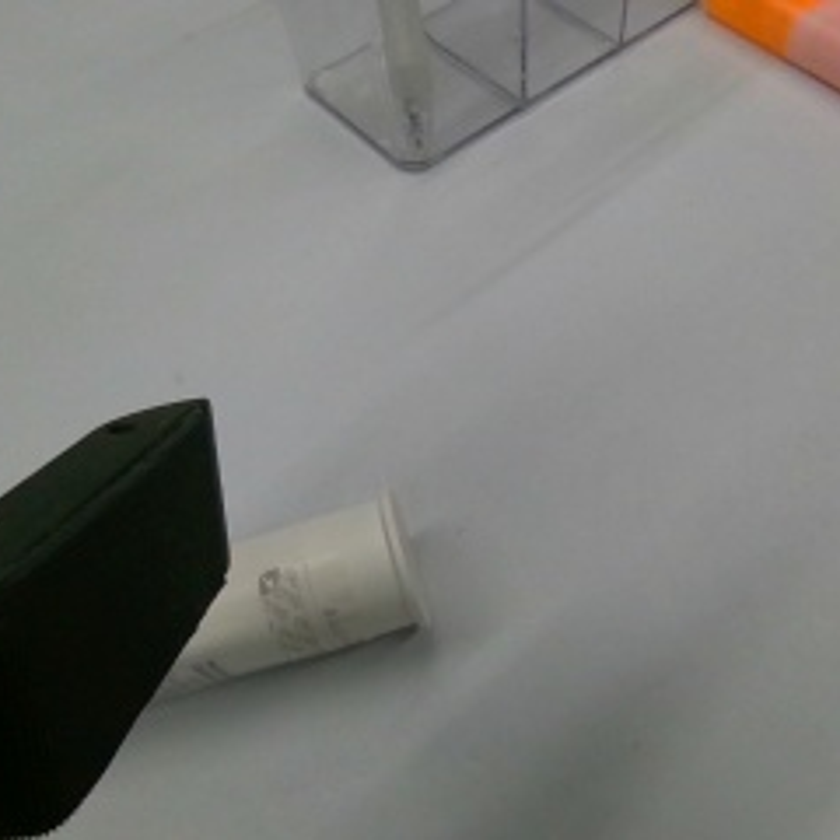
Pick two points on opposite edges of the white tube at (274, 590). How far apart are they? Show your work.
Actual span ≈ 2.2 cm
Edge pixels: (258, 537), (295, 658)
Span in the image = √((295 - 258)² + (658 - 537)²) = 127 px
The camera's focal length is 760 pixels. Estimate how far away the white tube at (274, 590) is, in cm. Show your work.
Depth = focal length · actual span / span in the image = 760 · 2.2 / 127 = 13.2 cm
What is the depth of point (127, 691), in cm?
7.4
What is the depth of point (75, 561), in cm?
6.6
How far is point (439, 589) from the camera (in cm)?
15.4
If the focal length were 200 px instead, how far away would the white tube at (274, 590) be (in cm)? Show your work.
Depth = focal length · actual span / span in the image = 200 · 2.2 / 127 = 3.5 cm
